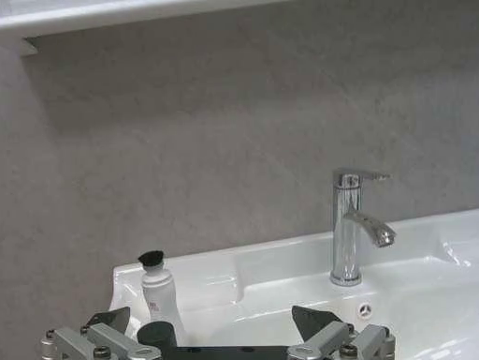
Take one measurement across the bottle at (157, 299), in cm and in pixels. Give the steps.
Physical size ≈ 3.7 cm
Edge pixels: (146, 302), (175, 295)
Apparent size = √((175 - 146)² + (302 - 295)²) = 30 px
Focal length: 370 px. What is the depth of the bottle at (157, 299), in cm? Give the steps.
Distance = focal length × physical size / apparent size = 370 × 3.7 / 30 = 45.6 cm
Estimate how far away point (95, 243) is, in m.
0.651
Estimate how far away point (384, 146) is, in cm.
64.1
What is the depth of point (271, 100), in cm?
60.6
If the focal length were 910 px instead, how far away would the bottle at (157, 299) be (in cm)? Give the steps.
Distance = focal length × physical size / apparent size = 910 × 3.7 / 30 = 112.2 cm
